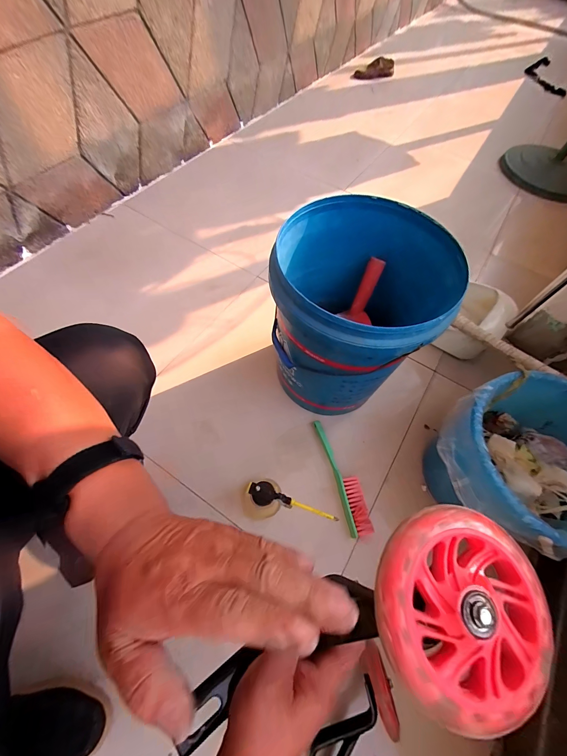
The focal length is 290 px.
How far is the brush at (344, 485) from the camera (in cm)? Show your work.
Opposite edges: (318, 420), (358, 538)
Actual size parallel to the image plane ≈ 27.8 cm
Size in pixels = √((358 - 318)² + (538 - 420)²) = 125 px
Distance = focal length × actual size / size in pixels = 290 × 27.8 / 125 = 64.5 cm
